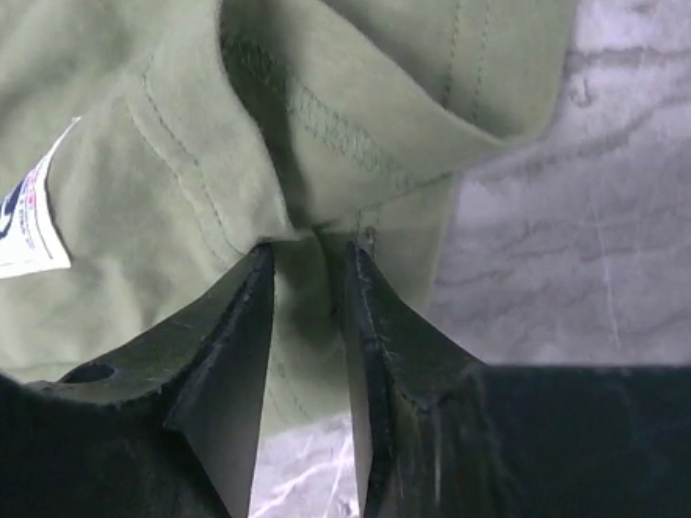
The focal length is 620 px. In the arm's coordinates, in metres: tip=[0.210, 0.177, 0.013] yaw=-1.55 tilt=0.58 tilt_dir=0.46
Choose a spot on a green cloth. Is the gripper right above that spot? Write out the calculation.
Green cloth: at (293, 17)
Where the gripper would land: (307, 263)
Gap right in the picture ≈ 0.001 m
Gap up in the picture ≈ 0.058 m
Picture right, in the arm's axes = (cos(yaw), sin(yaw)) = (cos(-1.55), sin(-1.55)) = (0.021, -1.000)
Picture up, in the arm's axes = (-sin(yaw), cos(yaw)) = (1.000, 0.021)
Move = gap right · picture right + gap up · picture up = 0.001 · (0.021, -1.000) + 0.058 · (1.000, 0.021) = (0.058, 0.000) m
Target = tip + move = (0.210, 0.177) + (0.058, 0.000) = (0.268, 0.177) m
Distance to move = √(0.058² + 0.000²) = 0.058 m
Lined up (within 0.02 m)? 0.058 ≥ 0.02, so no
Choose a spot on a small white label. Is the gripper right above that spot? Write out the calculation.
Small white label: at (14, 241)
Where the gripper would land: (307, 263)
Gap right in the picture ≈ -0.064 m
Gap up in the picture ≈ 0.007 m
Picture right, in the arm's axes = (cos(yaw), sin(yaw)) = (cos(-1.55), sin(-1.55)) = (0.021, -1.000)
Picture up, in the arm's axes = (-sin(yaw), cos(yaw)) = (1.000, 0.021)
Move = gap right · picture right + gap up · picture up = -0.064 · (0.021, -1.000) + 0.007 · (1.000, 0.021) = (0.006, 0.064) m
Target = tip + move = (0.210, 0.177) + (0.006, 0.064) = (0.216, 0.241) m
Distance to move = √(0.006² + 0.064²) = 0.064 m
Lined up (within 0.02 m)? 0.064 ≥ 0.02, so no
